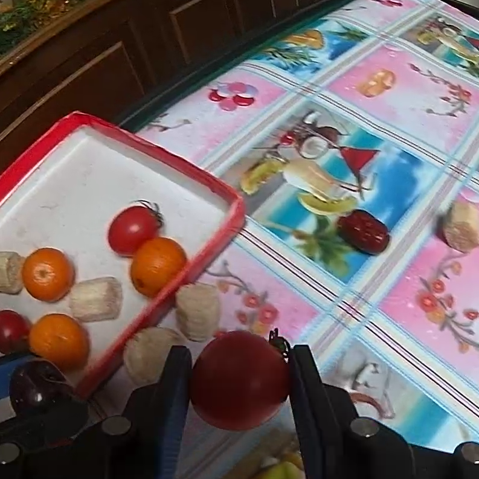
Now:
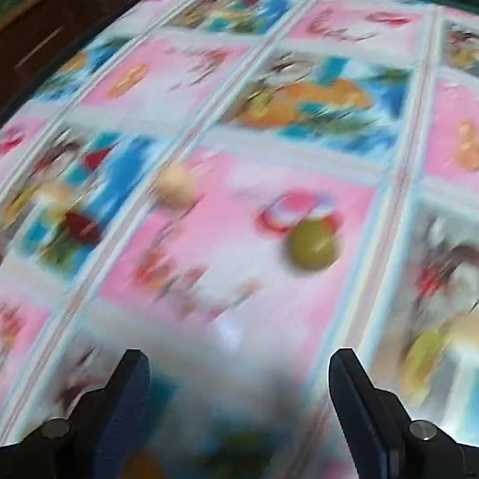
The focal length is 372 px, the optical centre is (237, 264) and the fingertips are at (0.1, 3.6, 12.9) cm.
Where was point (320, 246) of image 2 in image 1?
out of view
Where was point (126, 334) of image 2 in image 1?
[407, 356]
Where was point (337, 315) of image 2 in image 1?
out of view
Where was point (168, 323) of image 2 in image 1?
[446, 355]
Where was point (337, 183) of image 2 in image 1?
out of view
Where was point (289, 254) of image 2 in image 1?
out of view
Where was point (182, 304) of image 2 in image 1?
[459, 340]
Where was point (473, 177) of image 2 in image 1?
out of view
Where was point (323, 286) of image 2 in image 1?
out of view
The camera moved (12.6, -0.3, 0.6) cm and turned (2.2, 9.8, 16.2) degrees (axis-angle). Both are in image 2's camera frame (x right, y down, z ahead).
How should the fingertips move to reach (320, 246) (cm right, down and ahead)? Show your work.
In image 1: out of view, so can't triangulate
Depth by eye ≈ 16.6 cm
Right of the camera = (x - centre x) * depth / focal length = (320 - 237) * 16.6 / 372 = 3.7 cm
Down from the camera = (y - centre y) * depth / focal length = (246 - 264) * 16.6 / 372 = -0.8 cm
Offset = (right, down, depth) - fingertips = (3.7, -0.8, 16.6) - (0.1, 3.6, 12.9) = (3.6, -4.4, 3.7) cm
If I closed now, would that point be between the fingertips? no
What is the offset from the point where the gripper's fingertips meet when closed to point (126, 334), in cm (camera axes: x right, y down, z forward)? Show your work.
In image 1: (407, 356)
Lens distortion: too large to triangulate
Depth by eye ≈ 18.3 cm
Right of the camera ≈ -5.7 cm
Down from the camera ≈ 3.6 cm
Offset = (right, down, depth) - fingertips = (-5.7, 3.6, 18.3) - (0.1, 3.6, 12.9) = (-5.8, 0.0, 5.4) cm
If I closed now, would that point be between the fingertips? no
